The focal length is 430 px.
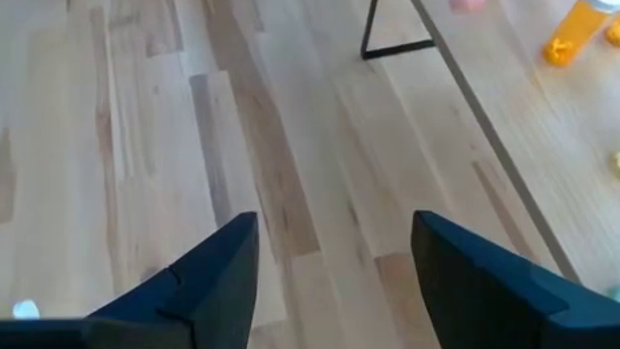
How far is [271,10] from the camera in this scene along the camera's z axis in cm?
53.5

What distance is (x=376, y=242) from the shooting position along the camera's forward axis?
40.9 centimetres

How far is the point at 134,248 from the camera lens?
390 millimetres

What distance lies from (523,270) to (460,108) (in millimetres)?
441

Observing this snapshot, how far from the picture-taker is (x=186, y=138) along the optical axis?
44.5 centimetres

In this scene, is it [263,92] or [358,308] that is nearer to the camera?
[358,308]

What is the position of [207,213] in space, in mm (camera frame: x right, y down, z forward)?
(-97, 36, 410)

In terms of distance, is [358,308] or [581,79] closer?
[581,79]

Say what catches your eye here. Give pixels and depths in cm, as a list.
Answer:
- shelf (560,182): 28.2 cm

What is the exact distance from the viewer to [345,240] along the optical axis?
16.07 inches

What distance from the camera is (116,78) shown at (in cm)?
47.3

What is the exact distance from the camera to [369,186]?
1.426 ft

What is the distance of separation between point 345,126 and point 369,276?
0.160 m

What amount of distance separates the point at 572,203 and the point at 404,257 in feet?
0.531

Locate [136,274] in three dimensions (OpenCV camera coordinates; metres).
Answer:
(-0.152, 0.088, 0.380)

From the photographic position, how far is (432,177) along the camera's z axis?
44.4 centimetres

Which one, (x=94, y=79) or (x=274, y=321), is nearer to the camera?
(x=274, y=321)

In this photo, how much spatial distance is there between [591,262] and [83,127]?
45.3 cm
